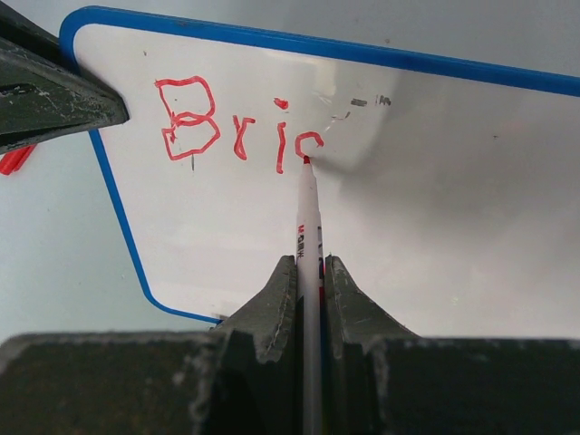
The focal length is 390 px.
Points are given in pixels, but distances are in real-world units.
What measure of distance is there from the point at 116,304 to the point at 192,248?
12.7 cm

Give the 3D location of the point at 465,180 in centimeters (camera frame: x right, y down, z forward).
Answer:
(7.7, -1.6, 16.5)

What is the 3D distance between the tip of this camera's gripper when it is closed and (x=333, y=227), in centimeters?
5.6

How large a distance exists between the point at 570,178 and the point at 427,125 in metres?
0.064

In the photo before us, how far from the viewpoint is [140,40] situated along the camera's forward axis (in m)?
0.158

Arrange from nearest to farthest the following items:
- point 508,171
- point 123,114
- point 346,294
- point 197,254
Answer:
1. point 346,294
2. point 508,171
3. point 123,114
4. point 197,254

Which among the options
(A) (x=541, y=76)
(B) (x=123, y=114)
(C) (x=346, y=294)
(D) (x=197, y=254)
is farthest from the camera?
(D) (x=197, y=254)

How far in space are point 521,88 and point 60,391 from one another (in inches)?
6.16

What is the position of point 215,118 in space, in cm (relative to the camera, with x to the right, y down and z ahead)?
(-3.3, -4.4, 17.4)

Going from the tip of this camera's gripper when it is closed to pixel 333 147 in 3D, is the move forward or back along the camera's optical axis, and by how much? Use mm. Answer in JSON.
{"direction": "forward", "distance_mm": 21}

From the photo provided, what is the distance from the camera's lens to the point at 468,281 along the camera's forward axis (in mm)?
205

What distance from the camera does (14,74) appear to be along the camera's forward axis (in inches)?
6.17

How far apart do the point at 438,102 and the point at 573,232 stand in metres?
0.091

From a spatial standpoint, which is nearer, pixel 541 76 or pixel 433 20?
pixel 541 76

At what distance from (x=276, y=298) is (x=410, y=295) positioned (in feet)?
0.480

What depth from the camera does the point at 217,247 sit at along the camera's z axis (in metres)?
0.232

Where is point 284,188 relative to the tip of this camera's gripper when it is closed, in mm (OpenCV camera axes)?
(-12, -32, 42)

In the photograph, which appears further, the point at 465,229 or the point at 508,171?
the point at 465,229

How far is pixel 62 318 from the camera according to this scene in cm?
32.6

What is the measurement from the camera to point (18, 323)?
32.9 centimetres

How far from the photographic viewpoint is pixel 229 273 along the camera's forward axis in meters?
0.246

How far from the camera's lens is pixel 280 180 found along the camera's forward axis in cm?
18.9

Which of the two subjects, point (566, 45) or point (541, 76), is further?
point (566, 45)

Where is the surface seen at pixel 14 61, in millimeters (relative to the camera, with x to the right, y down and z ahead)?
(-104, -59, 154)

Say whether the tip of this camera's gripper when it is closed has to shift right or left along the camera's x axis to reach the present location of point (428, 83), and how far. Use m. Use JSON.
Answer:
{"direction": "right", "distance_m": 0.043}

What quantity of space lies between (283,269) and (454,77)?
0.304 feet

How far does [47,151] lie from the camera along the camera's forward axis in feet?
1.141
